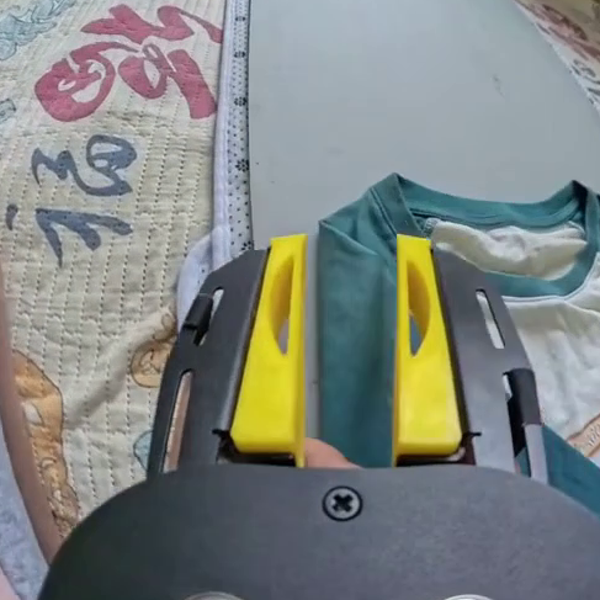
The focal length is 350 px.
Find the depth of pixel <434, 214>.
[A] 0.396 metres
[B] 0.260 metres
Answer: B
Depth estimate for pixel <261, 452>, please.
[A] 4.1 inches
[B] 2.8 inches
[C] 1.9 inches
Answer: B
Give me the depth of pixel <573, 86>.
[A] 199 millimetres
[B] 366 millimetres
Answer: B
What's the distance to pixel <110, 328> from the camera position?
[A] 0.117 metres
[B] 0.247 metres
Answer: B
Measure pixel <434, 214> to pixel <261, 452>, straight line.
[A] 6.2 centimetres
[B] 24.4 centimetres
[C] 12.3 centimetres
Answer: B
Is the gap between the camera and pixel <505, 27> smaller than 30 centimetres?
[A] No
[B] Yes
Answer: A
